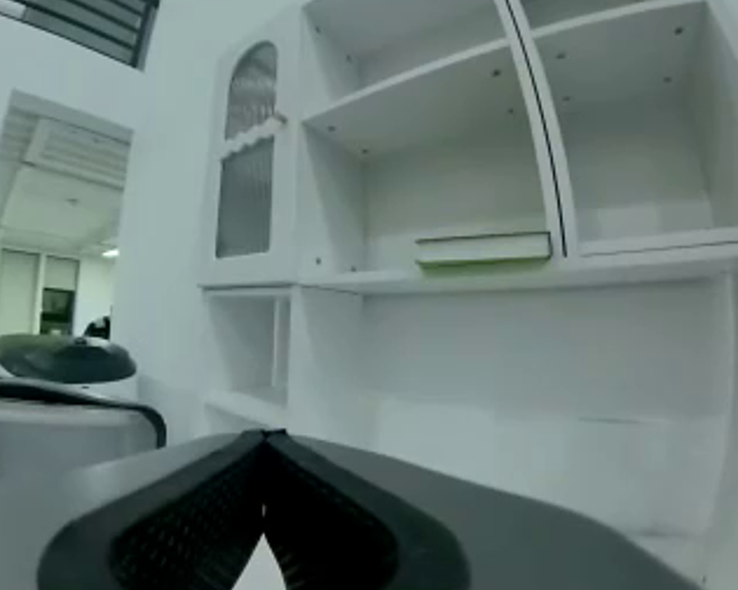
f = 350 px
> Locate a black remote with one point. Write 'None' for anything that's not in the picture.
None
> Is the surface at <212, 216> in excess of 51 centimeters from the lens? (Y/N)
Y
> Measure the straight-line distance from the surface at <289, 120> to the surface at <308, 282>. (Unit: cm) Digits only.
31.7
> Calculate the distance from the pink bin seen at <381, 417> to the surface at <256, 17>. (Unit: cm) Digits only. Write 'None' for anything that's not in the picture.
None
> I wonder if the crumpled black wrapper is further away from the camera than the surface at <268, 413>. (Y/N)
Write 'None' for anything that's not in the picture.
None
